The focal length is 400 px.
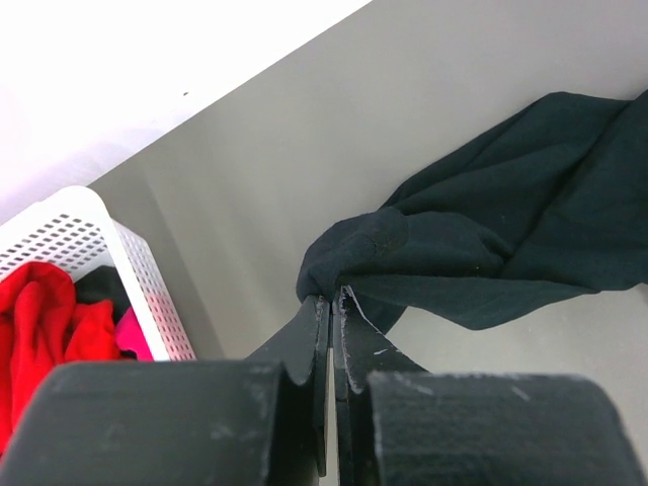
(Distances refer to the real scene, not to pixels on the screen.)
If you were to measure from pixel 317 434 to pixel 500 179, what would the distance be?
13.37 inches

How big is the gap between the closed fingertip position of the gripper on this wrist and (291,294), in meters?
0.278

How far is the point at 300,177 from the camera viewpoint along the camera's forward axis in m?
0.433

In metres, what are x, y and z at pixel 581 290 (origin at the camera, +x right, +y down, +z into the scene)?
(0.213, 0.039, 0.331)

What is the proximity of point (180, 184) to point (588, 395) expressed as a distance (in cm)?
48.1

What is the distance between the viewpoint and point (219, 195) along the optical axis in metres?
0.452

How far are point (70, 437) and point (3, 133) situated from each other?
1.484 ft

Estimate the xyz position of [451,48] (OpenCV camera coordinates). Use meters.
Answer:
(0.127, -0.204, 0.409)

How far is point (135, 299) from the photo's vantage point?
1.120ft

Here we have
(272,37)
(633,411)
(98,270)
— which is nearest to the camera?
(633,411)

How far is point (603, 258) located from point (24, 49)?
49.5 centimetres

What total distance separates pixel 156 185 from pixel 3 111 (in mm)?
157

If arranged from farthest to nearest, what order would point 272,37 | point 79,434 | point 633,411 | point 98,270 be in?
point 98,270 > point 272,37 > point 633,411 > point 79,434

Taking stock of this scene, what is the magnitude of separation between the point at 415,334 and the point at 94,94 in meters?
0.388

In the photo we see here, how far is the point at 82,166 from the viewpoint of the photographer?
459 mm

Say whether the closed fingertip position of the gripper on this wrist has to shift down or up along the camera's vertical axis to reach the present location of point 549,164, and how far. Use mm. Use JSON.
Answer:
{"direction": "up", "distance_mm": 89}

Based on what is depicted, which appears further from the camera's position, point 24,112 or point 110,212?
point 110,212

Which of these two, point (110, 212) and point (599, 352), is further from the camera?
point (110, 212)

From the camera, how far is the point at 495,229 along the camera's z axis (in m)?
0.354

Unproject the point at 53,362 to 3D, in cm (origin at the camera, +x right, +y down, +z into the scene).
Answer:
(-23.6, 10.2, 33.3)

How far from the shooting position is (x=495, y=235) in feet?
1.138

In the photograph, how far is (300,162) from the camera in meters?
0.434

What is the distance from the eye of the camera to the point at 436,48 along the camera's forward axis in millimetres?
413

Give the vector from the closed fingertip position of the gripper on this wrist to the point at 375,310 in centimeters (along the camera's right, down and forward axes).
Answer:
(4.2, 4.4, 22.3)

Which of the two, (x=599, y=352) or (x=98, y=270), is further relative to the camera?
(x=98, y=270)

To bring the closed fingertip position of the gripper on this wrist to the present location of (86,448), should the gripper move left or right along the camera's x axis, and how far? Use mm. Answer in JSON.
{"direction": "left", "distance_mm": 20}

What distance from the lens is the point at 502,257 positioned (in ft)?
1.136
